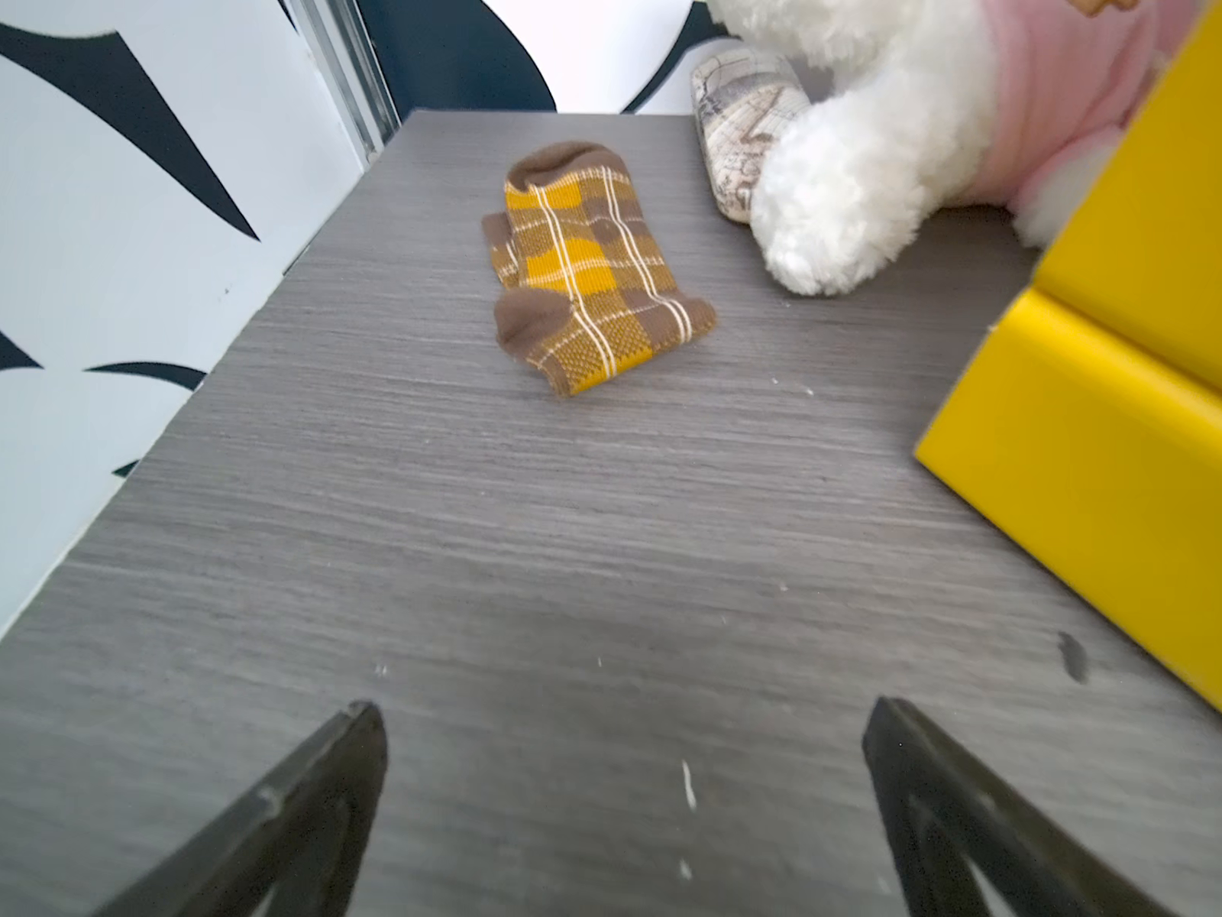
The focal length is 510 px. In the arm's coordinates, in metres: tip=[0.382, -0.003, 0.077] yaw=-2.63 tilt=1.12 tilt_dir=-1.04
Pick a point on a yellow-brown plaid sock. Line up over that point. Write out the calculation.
Yellow-brown plaid sock: pixel (586, 269)
Where the gripper would land: (628, 773)
Gap right in the image ≈ -0.016 m
Gap up in the image ≈ 0.190 m
Image right, in the arm's axes = (cos(yaw), sin(yaw)) = (cos(-2.63), sin(-2.63)) = (-0.872, -0.490)
Image up, in the arm's axes = (-sin(yaw), cos(yaw)) = (0.490, -0.872)
Move = gap right × image right + gap up × image up = -0.016 × (-0.872, -0.490) + 0.190 × (0.490, -0.872) = (0.107, -0.158) m
Target = tip + move = (0.382, -0.003) + (0.107, -0.158) = (0.489, -0.161) m
Length of the move = √(0.107² + (-0.158)²) = 0.191 m
Lined up already (within 0.02 m)? 0.191 ≥ 0.02, so no
